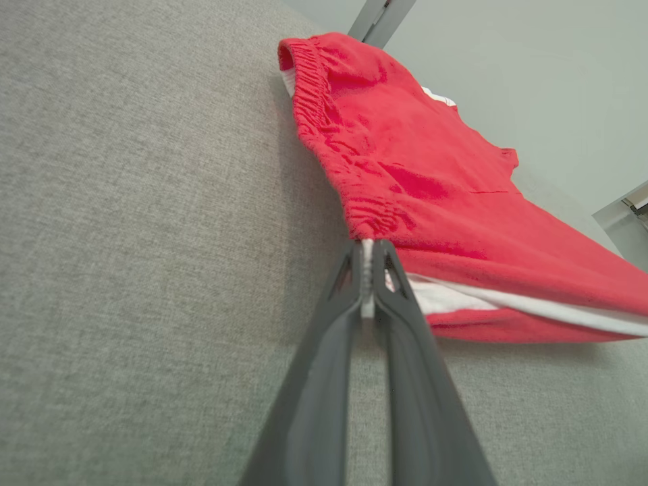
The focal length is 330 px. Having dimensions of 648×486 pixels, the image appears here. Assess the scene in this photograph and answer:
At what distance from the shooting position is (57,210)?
0.397ft

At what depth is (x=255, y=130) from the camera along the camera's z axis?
0.613ft

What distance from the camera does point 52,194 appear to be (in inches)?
4.82

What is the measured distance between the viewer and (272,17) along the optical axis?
28.2 cm

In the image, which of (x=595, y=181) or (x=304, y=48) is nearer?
(x=304, y=48)

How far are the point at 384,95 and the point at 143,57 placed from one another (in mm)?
154

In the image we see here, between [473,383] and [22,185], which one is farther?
[473,383]

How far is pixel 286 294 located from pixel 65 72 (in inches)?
5.43

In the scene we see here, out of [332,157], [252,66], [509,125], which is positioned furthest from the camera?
[509,125]

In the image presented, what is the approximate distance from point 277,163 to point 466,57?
0.661 m

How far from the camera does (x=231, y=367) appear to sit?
0.410ft

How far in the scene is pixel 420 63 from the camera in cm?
65.7

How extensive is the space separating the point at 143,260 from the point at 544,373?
245 mm

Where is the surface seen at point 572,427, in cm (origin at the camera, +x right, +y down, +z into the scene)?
(16.5, 12.3, 20.1)

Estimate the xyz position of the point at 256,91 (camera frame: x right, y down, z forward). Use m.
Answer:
(-0.042, -0.095, 0.206)

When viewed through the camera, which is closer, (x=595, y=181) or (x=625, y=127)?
(x=625, y=127)

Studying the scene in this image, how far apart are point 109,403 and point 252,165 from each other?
0.378 feet

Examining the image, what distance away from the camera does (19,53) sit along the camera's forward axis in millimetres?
142

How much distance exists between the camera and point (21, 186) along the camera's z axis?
119mm

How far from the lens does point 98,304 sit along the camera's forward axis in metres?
0.114

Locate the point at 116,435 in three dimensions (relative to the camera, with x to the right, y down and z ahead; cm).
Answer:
(-6.2, 5.7, 10.3)

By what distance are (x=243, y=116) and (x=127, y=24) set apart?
0.261 feet

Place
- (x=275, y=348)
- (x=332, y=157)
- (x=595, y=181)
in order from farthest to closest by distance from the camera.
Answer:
1. (x=595, y=181)
2. (x=332, y=157)
3. (x=275, y=348)
